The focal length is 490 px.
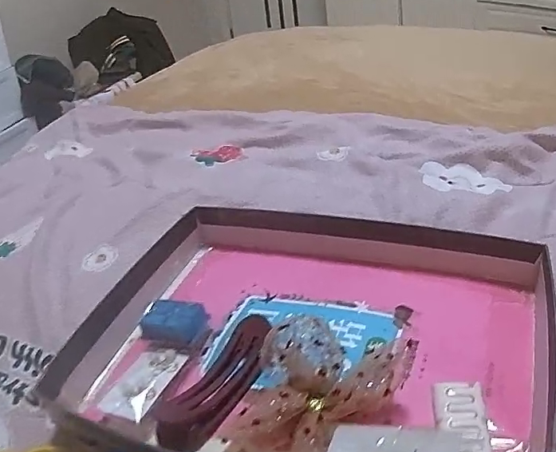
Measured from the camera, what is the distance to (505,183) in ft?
1.562

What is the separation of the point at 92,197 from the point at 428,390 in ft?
1.481

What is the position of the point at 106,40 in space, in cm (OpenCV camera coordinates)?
(-83.0, -92.0, 215.6)

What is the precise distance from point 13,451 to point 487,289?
0.369m

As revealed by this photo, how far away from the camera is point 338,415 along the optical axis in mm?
250

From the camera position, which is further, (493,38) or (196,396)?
(493,38)

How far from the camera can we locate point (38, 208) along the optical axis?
57.1 centimetres

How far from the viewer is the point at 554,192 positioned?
454mm

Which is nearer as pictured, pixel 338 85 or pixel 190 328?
pixel 190 328

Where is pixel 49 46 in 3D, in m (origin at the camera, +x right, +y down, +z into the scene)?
(-1.079, -0.888, 2.043)

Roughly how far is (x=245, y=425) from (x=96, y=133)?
63.9 cm

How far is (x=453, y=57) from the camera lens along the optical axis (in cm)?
109.1

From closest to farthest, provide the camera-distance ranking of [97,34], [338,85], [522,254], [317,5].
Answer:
[522,254], [338,85], [97,34], [317,5]

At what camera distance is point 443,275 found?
369mm

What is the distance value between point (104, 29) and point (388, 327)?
2318 mm

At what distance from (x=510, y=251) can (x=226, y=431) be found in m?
0.243

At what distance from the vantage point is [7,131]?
147.1cm

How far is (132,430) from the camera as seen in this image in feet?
0.904

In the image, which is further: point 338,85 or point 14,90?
point 14,90

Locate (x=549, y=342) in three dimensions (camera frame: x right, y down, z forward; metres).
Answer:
(0.165, 0.066, 0.260)

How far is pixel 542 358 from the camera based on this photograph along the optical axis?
265mm

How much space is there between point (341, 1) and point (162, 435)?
260.2 cm

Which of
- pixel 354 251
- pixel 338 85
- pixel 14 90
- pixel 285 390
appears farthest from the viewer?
pixel 14 90
